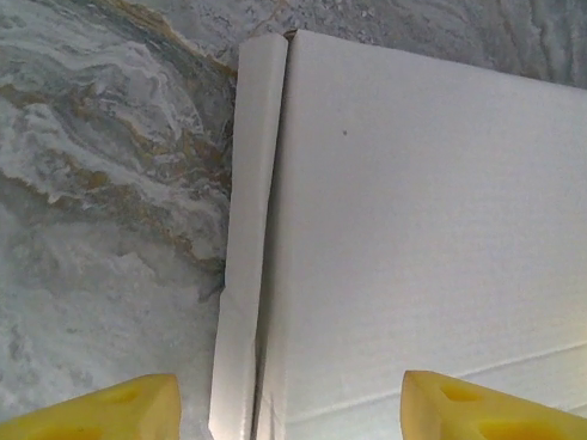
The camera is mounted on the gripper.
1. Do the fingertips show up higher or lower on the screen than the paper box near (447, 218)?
lower
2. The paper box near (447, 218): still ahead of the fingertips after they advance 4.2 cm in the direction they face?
yes
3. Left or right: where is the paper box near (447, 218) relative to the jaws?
right
